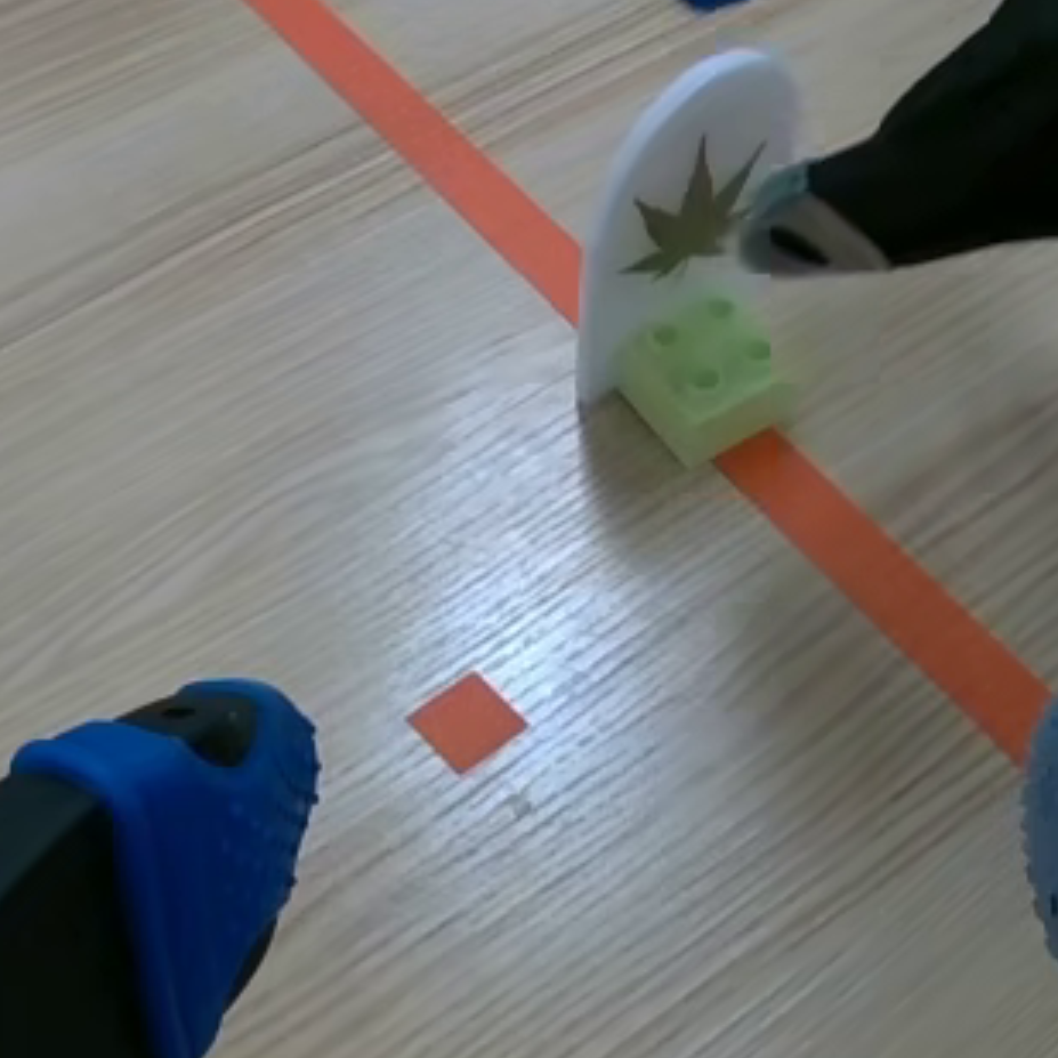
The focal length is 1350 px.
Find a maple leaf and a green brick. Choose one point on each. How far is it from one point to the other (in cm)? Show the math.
Maple leaf: at (693, 231), depth: about 30.5 cm
Green brick: at (700, 381), depth: about 32.3 cm
Gap across the image: about 3.0 cm
Depth gap = 32.3 - 30.5 = 1.8 cm
Distance = sqrt(gap across the image^2 + depth gap^2) = sqrt(3.0^2 + 1.8^2) = 3.5 cm
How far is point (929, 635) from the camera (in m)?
0.307
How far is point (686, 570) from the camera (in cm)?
31.8
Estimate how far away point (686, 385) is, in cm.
32.1
